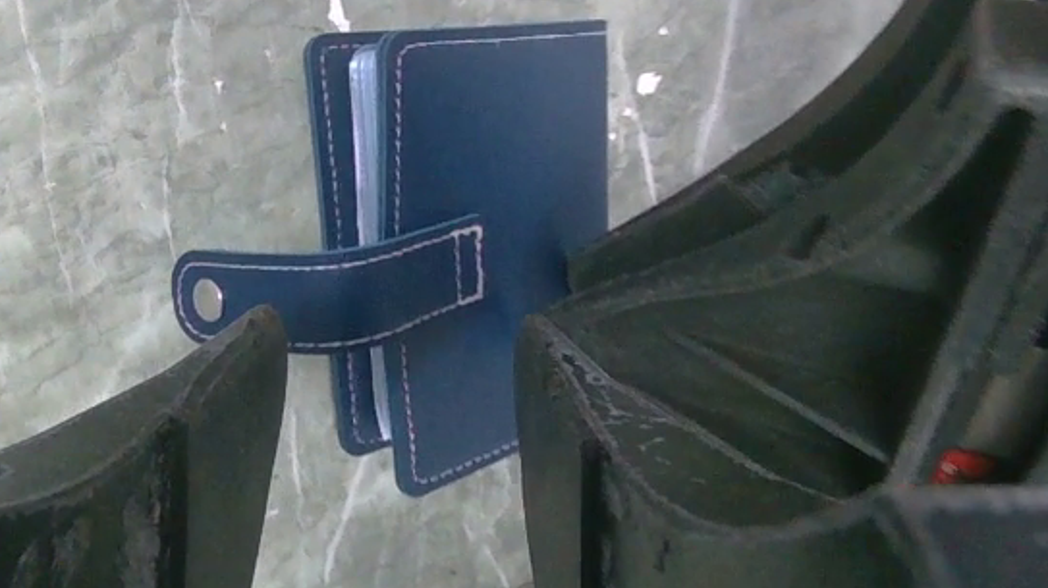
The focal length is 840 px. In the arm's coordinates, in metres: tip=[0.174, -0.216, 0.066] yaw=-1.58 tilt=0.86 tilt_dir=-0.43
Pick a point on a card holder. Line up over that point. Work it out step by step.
Card holder: at (413, 297)
Going straight down, the gripper lands at: (351, 298)
Gap right in the image ~ 0.015 m
Gap up in the image ~ -0.002 m
Image right, in the arm's axes = (cos(yaw), sin(yaw)) = (cos(-1.58), sin(-1.58)) = (-0.009, -1.000)
Image up, in the arm's axes = (-sin(yaw), cos(yaw)) = (1.000, -0.009)
Move = gap right * image right + gap up * image up = 0.015 * (-0.009, -1.000) + (-0.002) * (1.000, -0.009) = (-0.002, -0.015) m
Target = tip + move = (0.174, -0.216) + (-0.002, -0.015) = (0.172, -0.231) m
Distance to move = sqrt((-0.002)**2 + (-0.015)**2) = 0.015 m
Already lined up (within 0.02 m)? 0.015 < 0.02, so yes
